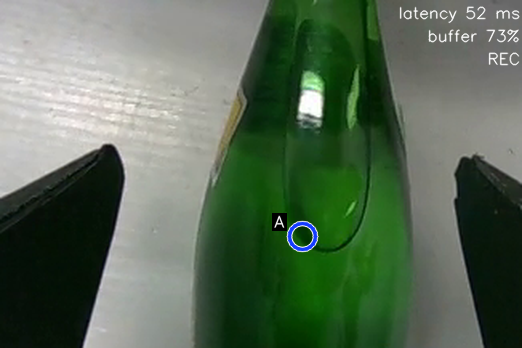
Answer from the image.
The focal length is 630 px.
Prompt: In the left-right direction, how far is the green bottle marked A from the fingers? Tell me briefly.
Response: For the green bottle marked A: 0.3 cm to the right.

